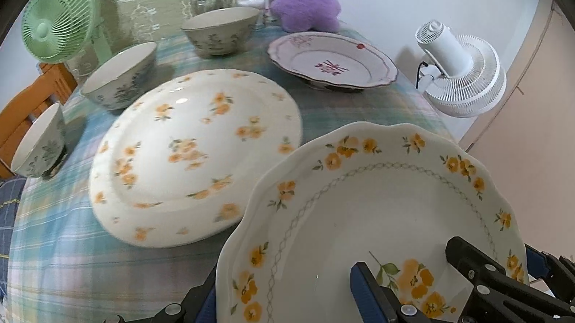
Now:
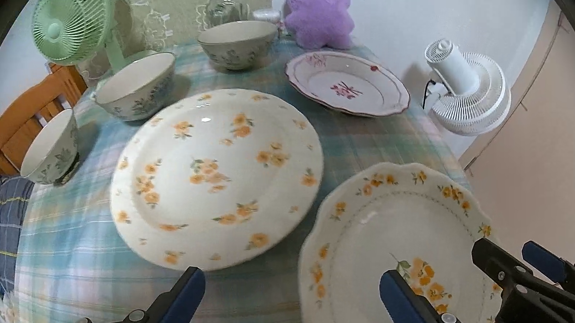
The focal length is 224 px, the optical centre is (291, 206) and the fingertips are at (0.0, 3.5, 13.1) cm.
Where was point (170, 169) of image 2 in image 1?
[149, 150]
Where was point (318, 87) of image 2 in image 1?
[301, 65]
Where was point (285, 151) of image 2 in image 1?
[263, 124]
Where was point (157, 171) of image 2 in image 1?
[136, 153]
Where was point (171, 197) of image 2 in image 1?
[148, 176]
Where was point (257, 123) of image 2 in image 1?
[236, 100]
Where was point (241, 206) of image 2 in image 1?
[216, 181]
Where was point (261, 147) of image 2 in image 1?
[240, 122]
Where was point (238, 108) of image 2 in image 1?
[218, 86]
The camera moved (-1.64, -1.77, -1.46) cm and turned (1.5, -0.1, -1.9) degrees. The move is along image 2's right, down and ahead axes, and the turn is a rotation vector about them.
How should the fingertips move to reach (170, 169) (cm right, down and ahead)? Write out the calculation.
In image 1: (149, 150)
Lens distortion: too large to triangulate
Depth: about 20.5 cm
Right of the camera: about -12.4 cm
Down from the camera: about -3.8 cm
From the fingertips = (right, down, depth) - fingertips = (-12.4, -3.8, 20.5) - (0.0, 3.5, 13.1) = (-12.4, -7.3, 7.4) cm
Between the fingers? no
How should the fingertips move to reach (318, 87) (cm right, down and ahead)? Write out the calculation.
In image 1: (301, 65)
Lens distortion: too large to triangulate
Depth: about 28.4 cm
Right of the camera: about 3.9 cm
Down from the camera: about -16.9 cm
From the fingertips = (right, down, depth) - fingertips = (3.9, -16.9, 28.4) - (0.0, 3.5, 13.1) = (3.9, -20.4, 15.3) cm
Between the fingers? no
